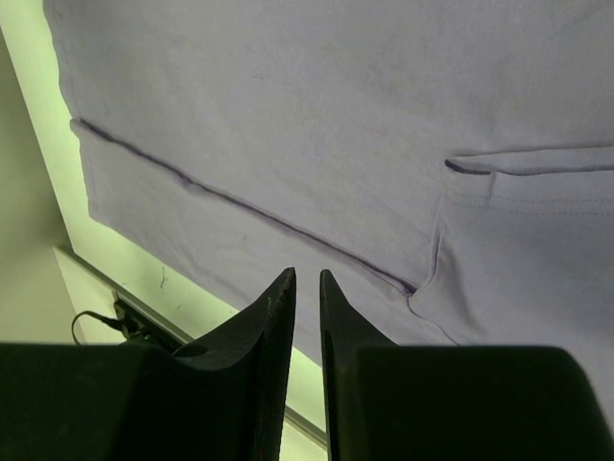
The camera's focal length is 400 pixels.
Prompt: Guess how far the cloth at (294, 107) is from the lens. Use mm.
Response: Approx. 252 mm.

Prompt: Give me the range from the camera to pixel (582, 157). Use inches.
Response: Approx. 6.5 in.

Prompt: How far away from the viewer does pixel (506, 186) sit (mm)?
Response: Approx. 189 mm.

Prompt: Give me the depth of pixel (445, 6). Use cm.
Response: Approx. 17.5 cm.

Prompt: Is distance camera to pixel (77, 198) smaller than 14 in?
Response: No.

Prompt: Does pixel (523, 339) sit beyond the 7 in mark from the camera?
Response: Yes.

